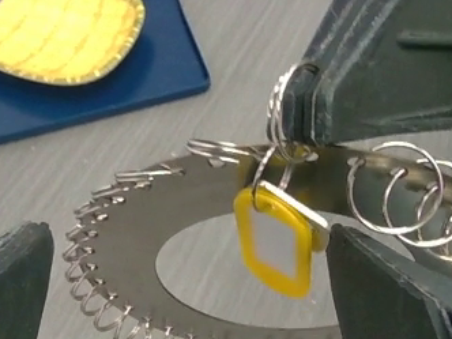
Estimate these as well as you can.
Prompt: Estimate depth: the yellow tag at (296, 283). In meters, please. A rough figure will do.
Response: Somewhere near 0.13 meters.

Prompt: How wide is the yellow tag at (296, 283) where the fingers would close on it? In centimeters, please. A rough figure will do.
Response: About 2 centimeters, judging by the image.

